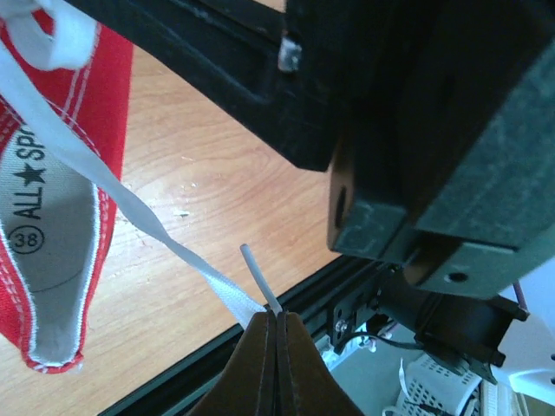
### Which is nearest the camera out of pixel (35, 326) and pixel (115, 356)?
pixel (35, 326)

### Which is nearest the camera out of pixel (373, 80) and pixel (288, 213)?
pixel (373, 80)

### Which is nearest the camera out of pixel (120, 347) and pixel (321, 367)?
pixel (321, 367)

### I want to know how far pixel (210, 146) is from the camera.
about 210 millimeters

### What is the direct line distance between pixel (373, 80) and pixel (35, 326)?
about 130 millimeters

